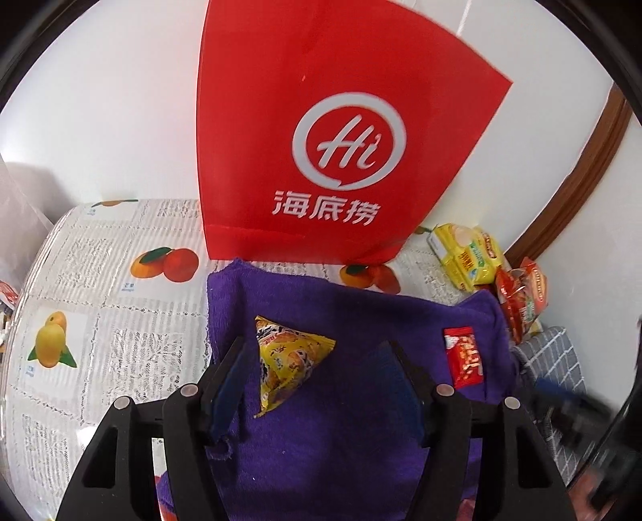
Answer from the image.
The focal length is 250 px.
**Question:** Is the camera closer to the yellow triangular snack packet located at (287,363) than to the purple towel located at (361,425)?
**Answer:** yep

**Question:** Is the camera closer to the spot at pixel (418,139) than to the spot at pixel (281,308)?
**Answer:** yep

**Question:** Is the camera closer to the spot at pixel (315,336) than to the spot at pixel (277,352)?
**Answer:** nope

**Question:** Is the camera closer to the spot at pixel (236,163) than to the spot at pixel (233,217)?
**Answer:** yep

